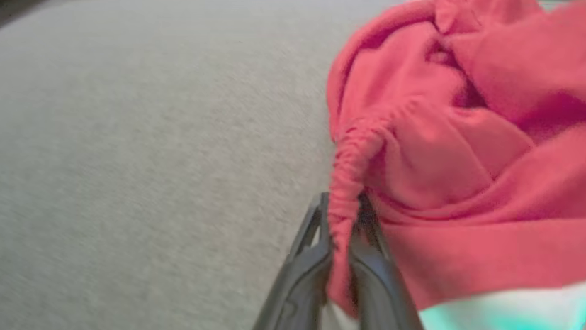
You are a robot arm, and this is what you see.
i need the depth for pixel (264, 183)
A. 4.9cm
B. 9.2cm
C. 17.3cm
C
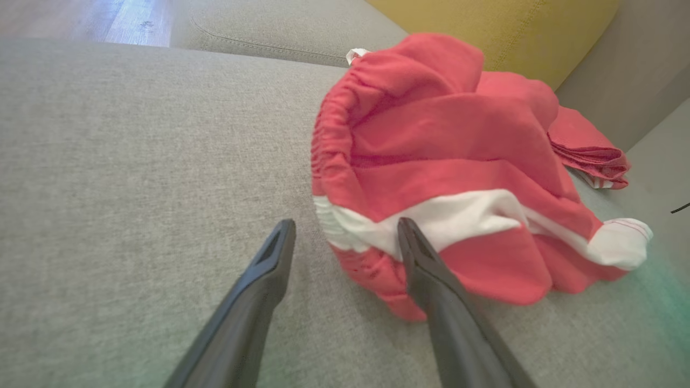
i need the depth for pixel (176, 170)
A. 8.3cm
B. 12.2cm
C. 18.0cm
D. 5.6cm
B
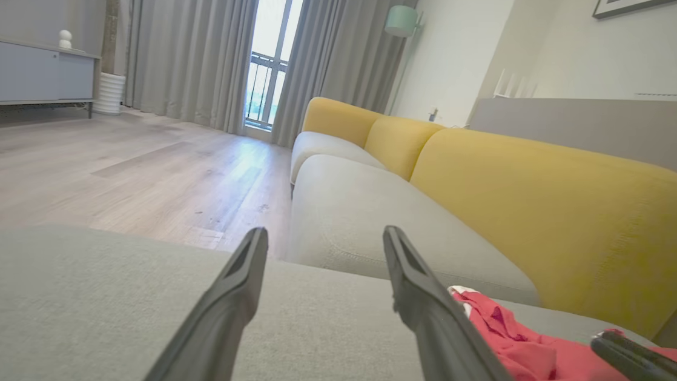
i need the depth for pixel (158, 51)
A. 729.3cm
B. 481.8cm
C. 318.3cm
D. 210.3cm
C
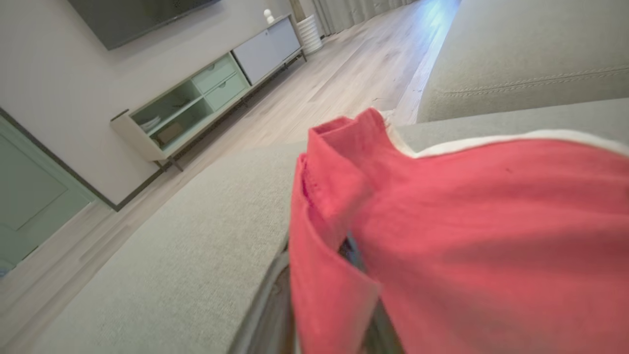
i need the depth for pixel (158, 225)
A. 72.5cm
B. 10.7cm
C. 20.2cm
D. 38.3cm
D
